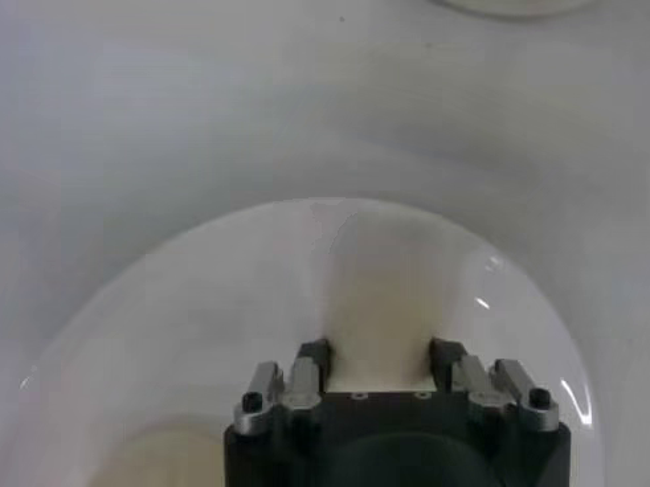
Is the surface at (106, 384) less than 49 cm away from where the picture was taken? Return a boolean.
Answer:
true
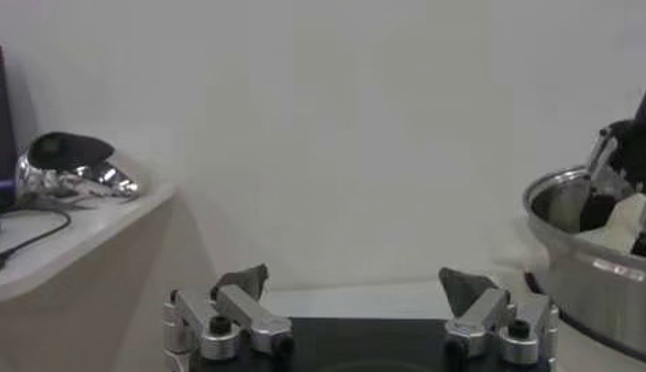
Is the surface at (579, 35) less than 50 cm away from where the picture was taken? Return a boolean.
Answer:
false
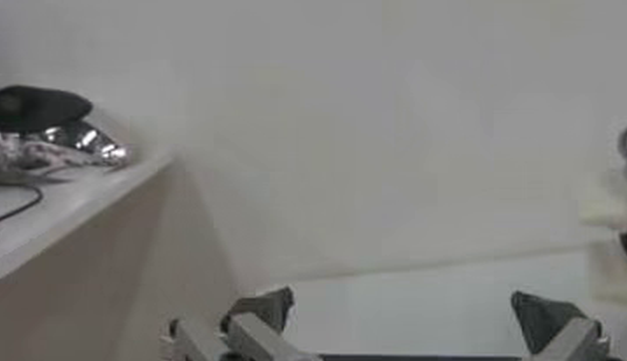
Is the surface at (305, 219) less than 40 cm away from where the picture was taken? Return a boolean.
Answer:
false
